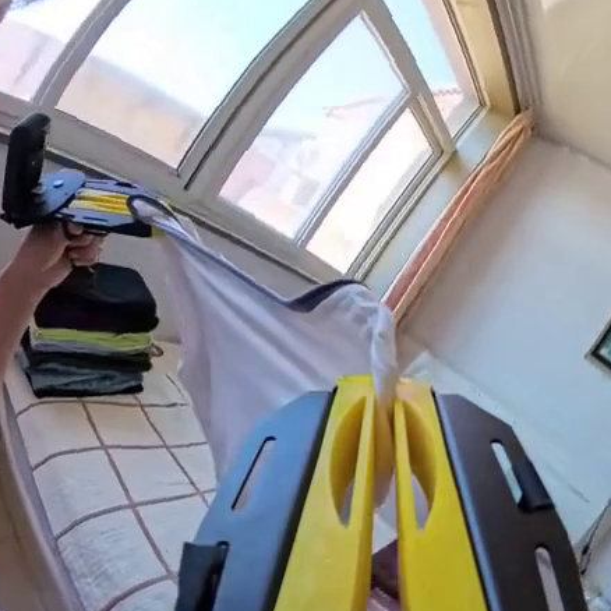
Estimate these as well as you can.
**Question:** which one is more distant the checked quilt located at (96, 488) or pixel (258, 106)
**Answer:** pixel (258, 106)

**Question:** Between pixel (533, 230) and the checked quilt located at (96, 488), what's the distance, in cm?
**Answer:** 275cm

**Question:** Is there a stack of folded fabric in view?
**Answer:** Yes, a folded stack sits on the bed.

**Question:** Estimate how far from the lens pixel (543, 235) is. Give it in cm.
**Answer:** 236cm

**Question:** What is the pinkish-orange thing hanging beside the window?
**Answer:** A curtain

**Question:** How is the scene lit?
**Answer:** Bright daylight comes in through the large windows.

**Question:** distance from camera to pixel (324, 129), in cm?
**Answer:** 197cm

